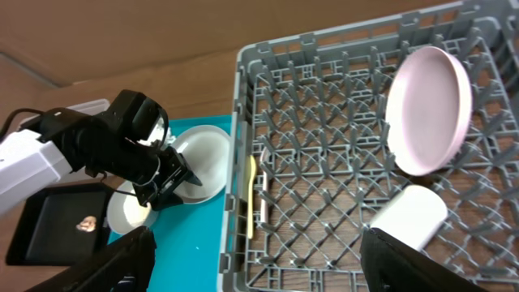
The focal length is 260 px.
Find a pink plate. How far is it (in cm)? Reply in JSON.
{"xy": [430, 98], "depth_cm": 37.6}
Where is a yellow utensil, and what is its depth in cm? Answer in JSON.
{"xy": [251, 171], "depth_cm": 51.5}
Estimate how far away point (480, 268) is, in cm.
37.1
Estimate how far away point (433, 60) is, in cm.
36.2
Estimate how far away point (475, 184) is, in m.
0.41
